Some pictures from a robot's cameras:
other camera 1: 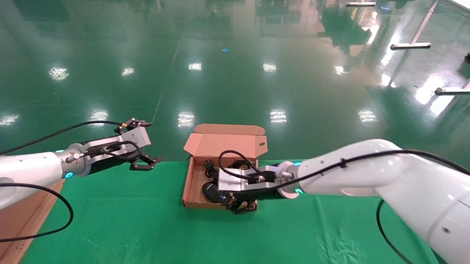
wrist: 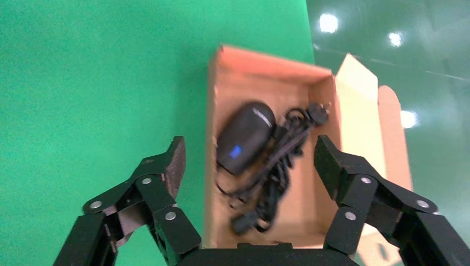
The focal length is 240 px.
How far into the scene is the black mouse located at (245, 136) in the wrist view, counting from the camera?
30.3 cm
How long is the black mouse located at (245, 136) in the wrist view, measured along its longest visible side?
10.0 cm
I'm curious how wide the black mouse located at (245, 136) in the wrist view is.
6.0 cm
